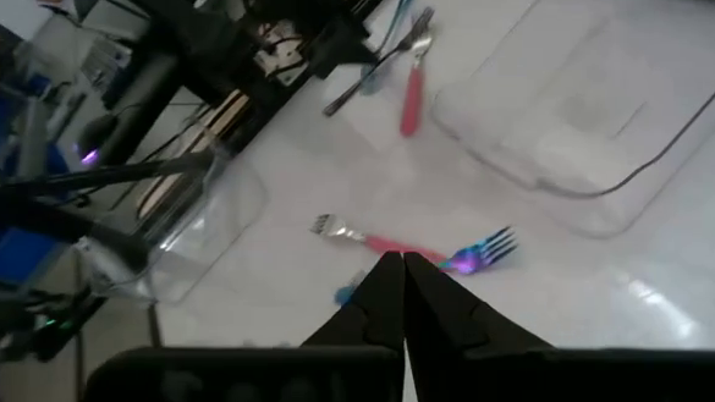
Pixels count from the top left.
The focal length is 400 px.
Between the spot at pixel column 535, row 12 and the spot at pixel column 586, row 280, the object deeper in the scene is the spot at pixel column 535, row 12.
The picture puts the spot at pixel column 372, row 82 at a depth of 571 mm.
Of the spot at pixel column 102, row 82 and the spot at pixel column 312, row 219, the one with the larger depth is the spot at pixel column 102, row 82.
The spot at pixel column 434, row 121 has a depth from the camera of 474 mm.
